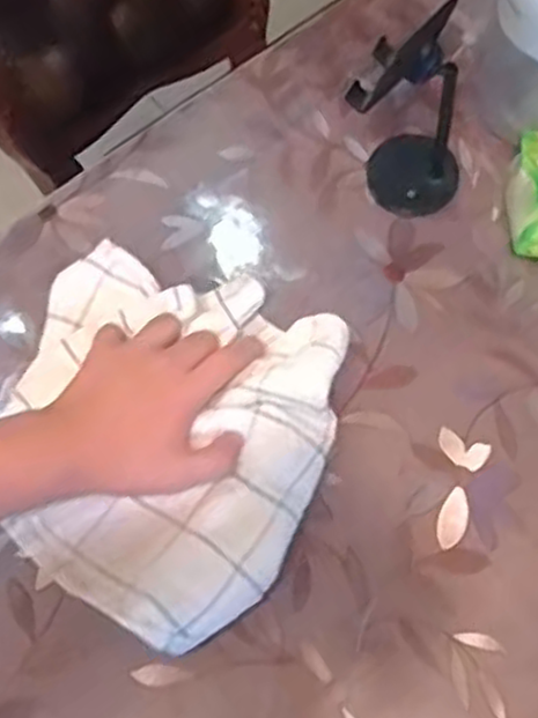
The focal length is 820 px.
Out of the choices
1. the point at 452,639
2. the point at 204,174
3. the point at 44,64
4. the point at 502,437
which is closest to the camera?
the point at 452,639

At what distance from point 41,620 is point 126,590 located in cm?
7.3

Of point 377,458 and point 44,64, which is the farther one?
point 44,64

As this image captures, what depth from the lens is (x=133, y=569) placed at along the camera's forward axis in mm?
573

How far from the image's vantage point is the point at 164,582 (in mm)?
558

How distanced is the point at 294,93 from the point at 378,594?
45.2cm

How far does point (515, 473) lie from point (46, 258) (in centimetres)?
41.7

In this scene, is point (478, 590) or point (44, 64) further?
point (44, 64)

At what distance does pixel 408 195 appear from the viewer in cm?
68.9

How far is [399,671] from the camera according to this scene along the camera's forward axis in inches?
21.48

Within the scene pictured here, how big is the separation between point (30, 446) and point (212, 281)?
218mm

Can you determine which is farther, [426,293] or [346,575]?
[426,293]

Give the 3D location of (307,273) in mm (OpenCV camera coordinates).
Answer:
(33, -70, 680)

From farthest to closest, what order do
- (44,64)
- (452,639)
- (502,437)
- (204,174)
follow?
(44,64), (204,174), (502,437), (452,639)

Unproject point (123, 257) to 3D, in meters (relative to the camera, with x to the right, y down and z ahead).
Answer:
(-0.111, -0.079, 0.656)

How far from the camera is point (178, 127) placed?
750 millimetres

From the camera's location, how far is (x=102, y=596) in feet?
1.837

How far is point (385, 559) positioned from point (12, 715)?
266 millimetres

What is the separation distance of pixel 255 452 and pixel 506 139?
0.357 m

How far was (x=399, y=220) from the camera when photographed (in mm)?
684

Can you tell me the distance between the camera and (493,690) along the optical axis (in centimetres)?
53.4

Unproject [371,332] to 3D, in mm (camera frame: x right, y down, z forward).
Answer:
(83, -21, 650)

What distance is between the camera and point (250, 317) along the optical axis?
645 mm
